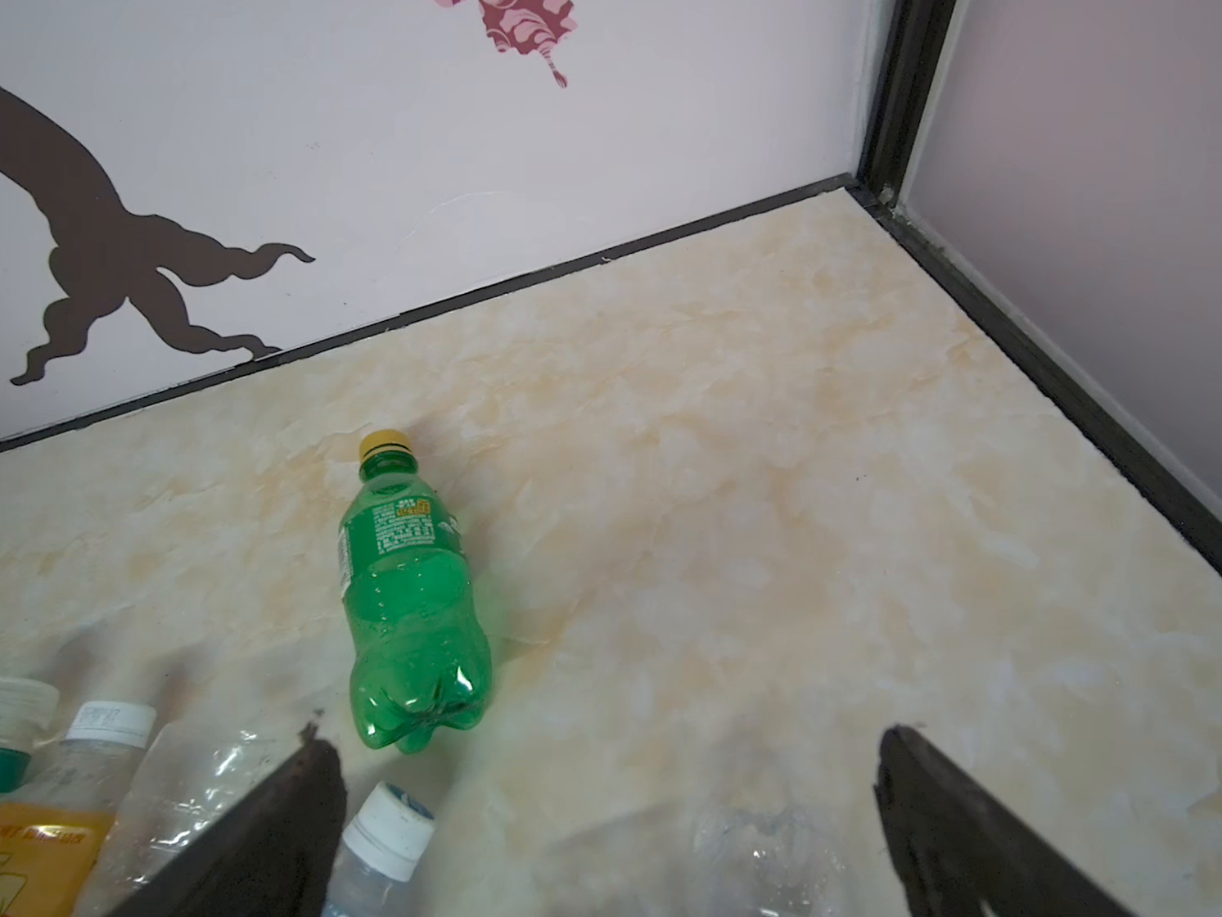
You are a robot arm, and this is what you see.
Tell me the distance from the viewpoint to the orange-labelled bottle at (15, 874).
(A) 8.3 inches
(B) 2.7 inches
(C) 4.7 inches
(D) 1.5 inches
(A)
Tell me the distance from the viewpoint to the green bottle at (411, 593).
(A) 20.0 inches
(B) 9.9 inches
(B)
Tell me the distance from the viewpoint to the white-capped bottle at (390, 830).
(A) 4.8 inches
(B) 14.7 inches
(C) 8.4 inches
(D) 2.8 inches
(C)
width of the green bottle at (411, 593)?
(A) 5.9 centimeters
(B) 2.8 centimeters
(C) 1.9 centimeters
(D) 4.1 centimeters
(A)
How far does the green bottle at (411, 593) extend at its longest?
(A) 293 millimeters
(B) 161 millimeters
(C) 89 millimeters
(B)
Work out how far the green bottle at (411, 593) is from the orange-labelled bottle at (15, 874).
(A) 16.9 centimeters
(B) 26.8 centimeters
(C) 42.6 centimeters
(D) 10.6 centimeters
(A)
